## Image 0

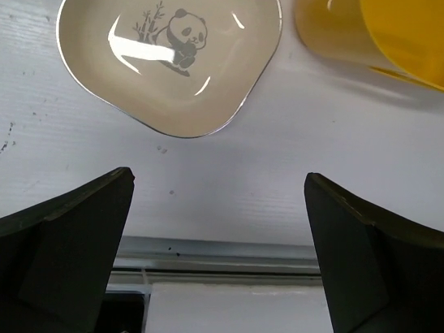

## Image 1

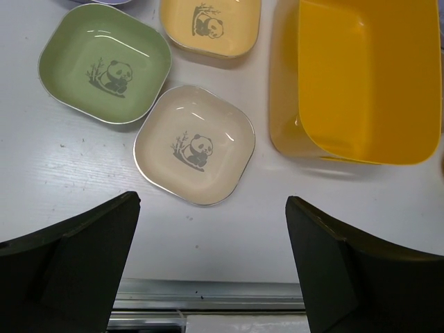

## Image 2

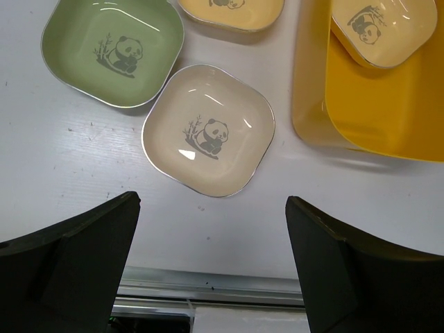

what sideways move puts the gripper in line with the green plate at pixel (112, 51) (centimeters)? Close to 13.4 cm left.
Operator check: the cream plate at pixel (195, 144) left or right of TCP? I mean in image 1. Left!
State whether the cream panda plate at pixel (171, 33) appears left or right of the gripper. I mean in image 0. left
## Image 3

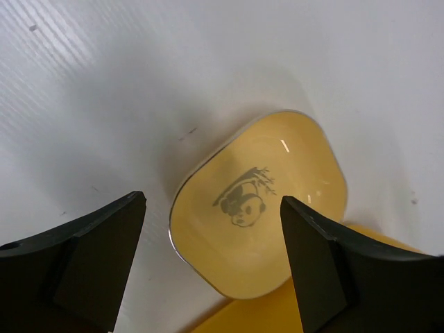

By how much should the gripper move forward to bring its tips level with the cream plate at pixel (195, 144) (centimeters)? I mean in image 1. The cream plate at pixel (195, 144) is 19.0 cm ahead.
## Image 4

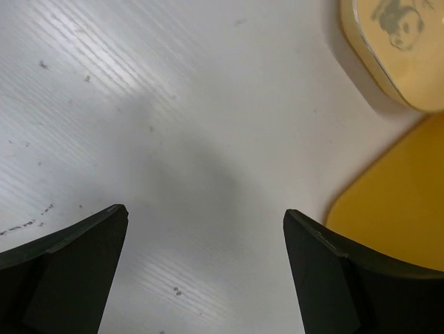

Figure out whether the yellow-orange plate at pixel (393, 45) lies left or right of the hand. Pretty sure it's right.
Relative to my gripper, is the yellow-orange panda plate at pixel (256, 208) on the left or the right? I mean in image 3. Right, that's it.
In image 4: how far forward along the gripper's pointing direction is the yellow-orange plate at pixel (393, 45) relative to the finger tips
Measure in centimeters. 15.7 cm or so.
